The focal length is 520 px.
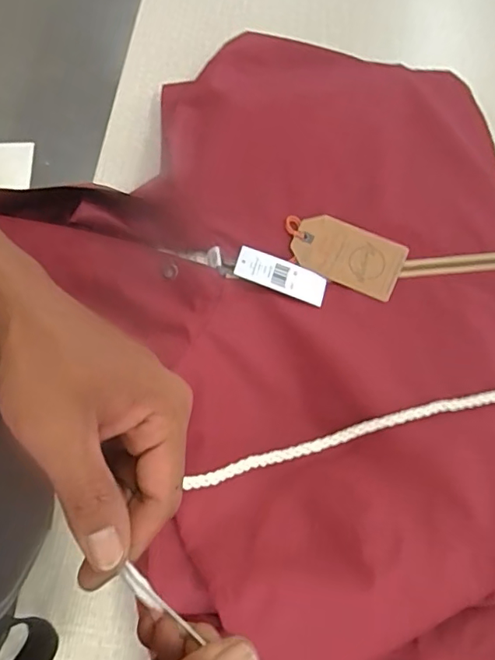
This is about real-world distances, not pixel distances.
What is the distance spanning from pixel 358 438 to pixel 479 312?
15.8 cm

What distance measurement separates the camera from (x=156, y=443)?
0.739 ft

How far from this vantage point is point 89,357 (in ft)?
0.72

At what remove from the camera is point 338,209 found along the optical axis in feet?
1.60

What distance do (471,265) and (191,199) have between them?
265 mm

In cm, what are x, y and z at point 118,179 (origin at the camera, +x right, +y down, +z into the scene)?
(-14.1, -16.4, 57.3)

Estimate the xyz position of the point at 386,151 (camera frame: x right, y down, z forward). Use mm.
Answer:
(134, -173, 508)

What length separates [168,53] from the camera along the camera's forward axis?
628 millimetres

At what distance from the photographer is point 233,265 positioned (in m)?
0.47

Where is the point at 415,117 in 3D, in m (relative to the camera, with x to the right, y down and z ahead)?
(0.169, -0.213, 0.527)

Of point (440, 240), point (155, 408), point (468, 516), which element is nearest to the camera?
point (155, 408)

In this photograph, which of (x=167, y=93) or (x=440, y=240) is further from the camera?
(x=167, y=93)

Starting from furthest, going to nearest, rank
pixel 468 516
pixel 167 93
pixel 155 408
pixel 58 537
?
pixel 167 93 > pixel 58 537 > pixel 468 516 > pixel 155 408

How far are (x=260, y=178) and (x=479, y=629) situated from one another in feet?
1.34

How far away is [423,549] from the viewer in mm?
367

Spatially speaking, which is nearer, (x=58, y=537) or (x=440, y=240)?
(x=58, y=537)

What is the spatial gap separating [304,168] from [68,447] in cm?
37.6

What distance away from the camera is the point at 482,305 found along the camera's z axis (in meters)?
0.46

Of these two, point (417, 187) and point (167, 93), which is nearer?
point (417, 187)

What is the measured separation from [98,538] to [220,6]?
0.65m

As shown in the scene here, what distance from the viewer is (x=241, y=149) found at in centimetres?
50.5

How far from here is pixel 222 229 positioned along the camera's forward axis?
491mm

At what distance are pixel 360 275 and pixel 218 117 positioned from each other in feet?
0.68
